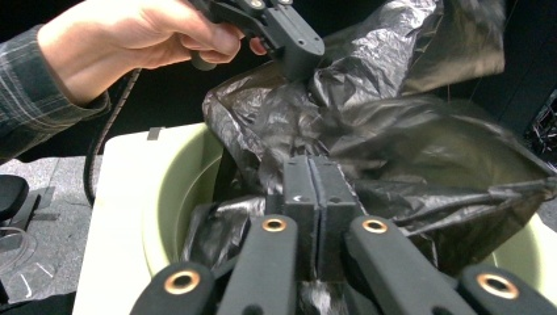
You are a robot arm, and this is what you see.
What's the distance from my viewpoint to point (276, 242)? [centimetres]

6.4 cm.

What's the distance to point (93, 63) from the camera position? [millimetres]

229 mm.

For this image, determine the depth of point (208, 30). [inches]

7.0 in.

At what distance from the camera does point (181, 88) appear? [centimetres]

119.2 cm.

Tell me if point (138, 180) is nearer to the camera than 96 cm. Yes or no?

Yes.

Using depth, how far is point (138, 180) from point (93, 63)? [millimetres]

264 mm.

